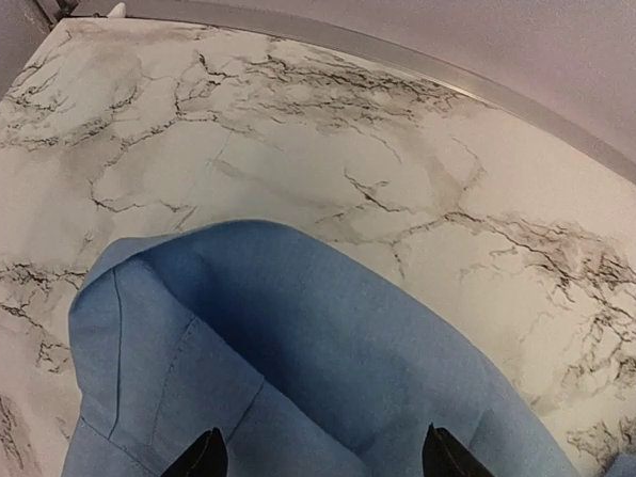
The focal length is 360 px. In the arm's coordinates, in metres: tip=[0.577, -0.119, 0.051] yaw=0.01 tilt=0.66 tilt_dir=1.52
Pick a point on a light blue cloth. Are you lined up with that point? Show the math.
Light blue cloth: at (242, 328)
Where the gripper would land if lowered vertically: (320, 423)
Gap right in the image ≈ -0.030 m
Gap up in the image ≈ 0.037 m
Image right, in the arm's axes = (cos(yaw), sin(yaw)) = (cos(0.01), sin(0.01)) = (1.000, 0.010)
Image up, in the arm's axes = (-sin(yaw), cos(yaw)) = (-0.010, 1.000)
Move = gap right × image right + gap up × image up = -0.030 × (1.000, 0.010) + 0.037 × (-0.010, 1.000) = (-0.030, 0.037) m
Target = tip + move = (0.577, -0.119) + (-0.030, 0.037) = (0.547, -0.082) m
Length of the move = √((-0.030)² + 0.037²) = 0.048 m
Lined up (within 0.02 m)? 0.048 ≥ 0.02, so no
